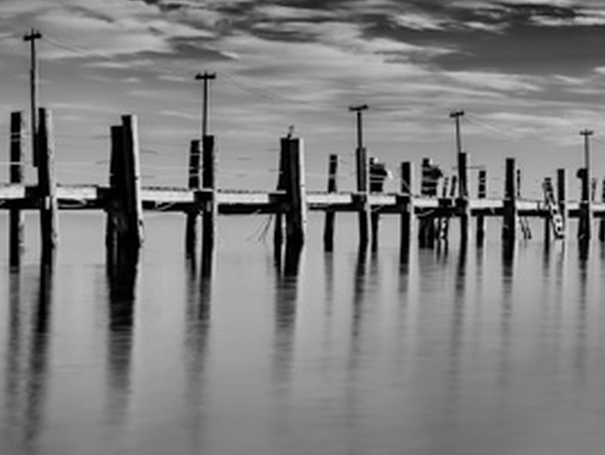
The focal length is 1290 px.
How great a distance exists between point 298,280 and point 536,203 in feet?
113

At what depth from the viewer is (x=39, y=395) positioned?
11.0 metres

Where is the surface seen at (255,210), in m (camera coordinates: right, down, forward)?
(-1.48, -0.54, 41.31)

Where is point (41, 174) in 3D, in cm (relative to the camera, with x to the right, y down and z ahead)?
(-613, -125, 3129)

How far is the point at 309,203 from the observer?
136ft

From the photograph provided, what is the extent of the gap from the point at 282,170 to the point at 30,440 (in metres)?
31.8

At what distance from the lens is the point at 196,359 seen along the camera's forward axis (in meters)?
13.7

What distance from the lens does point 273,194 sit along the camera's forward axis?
40.3 m

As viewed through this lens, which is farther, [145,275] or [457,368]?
[145,275]

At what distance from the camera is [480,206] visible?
5476cm

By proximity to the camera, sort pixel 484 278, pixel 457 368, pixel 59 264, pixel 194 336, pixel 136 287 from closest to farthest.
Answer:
1. pixel 457 368
2. pixel 194 336
3. pixel 136 287
4. pixel 484 278
5. pixel 59 264

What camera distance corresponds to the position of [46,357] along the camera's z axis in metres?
13.8

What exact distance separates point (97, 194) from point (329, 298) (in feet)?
39.8

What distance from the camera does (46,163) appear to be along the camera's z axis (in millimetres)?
30945

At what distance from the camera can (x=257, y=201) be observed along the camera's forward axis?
40.0 m

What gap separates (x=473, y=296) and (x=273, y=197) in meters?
16.5

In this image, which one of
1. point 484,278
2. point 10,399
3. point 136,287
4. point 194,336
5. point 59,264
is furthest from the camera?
point 59,264

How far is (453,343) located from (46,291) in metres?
10.7

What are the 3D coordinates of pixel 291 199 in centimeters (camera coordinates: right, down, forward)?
(-33, -87, 4000)

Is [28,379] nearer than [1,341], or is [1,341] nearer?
[28,379]

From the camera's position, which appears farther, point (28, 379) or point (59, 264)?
point (59, 264)

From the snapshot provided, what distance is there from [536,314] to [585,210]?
48207 millimetres

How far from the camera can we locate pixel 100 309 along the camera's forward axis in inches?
787
